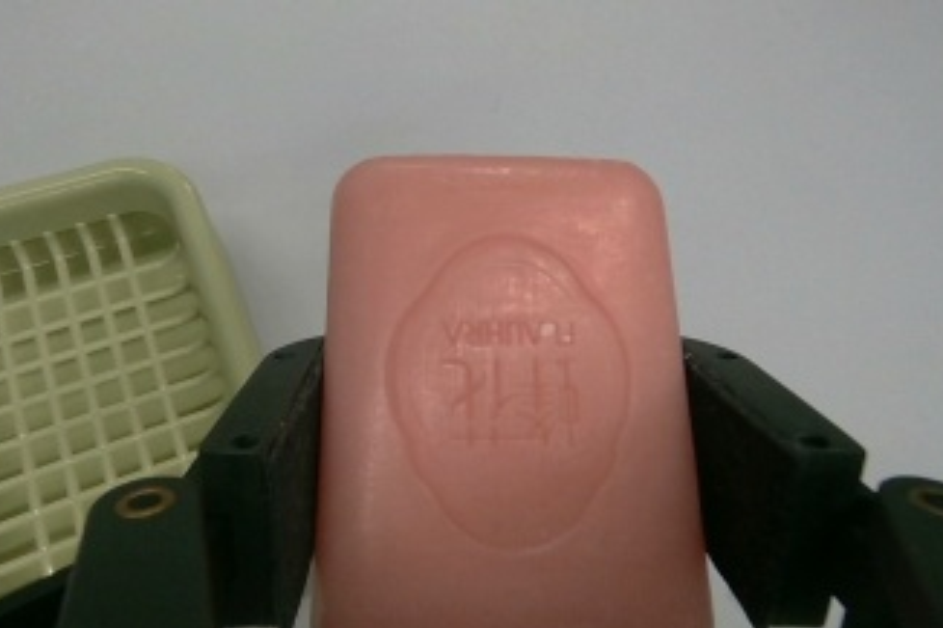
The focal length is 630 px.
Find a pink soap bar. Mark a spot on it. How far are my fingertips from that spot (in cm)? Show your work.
Where the fingertips would meet: pixel (484, 389), depth ~ 11.4 cm
Pink soap bar: pixel (513, 577), depth ~ 6.9 cm
Forward = object depth - fingertip depth = 6.9 - 11.4 = -4.5 cm
Right of the fingertips ~ -0.1 cm
Down from the fingertips ~ 1.8 cm
Total distance = sqrt(forward**2 + right**2 + down**2) = sqrt((-4.5)**2 + (-0.1)**2 + 1.8**2) = 4.8 cm
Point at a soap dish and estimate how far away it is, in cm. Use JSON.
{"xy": [59, 354], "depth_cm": 16.5}
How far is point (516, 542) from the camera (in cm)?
6.9
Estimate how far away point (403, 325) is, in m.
0.07
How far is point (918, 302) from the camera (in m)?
0.22
